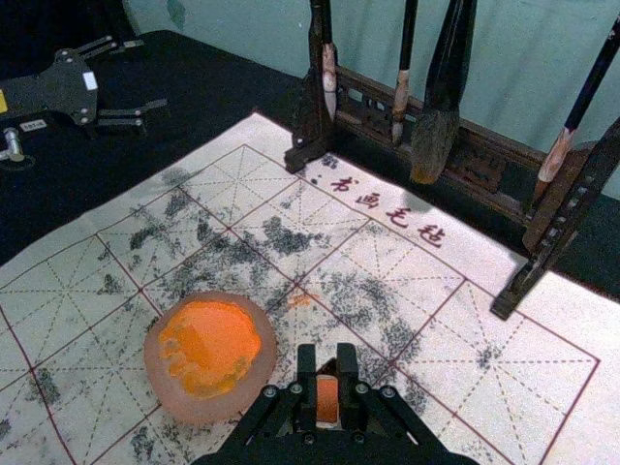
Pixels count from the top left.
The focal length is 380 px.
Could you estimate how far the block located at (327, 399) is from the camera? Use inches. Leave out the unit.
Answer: 5.7
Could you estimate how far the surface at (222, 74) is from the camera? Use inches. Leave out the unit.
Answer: 23.4
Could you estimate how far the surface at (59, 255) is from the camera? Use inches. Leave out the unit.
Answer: 14.6
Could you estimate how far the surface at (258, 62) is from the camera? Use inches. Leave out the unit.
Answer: 24.0
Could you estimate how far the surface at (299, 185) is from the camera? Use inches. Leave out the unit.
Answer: 16.0
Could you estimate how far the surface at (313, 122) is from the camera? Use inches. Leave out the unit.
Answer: 15.7
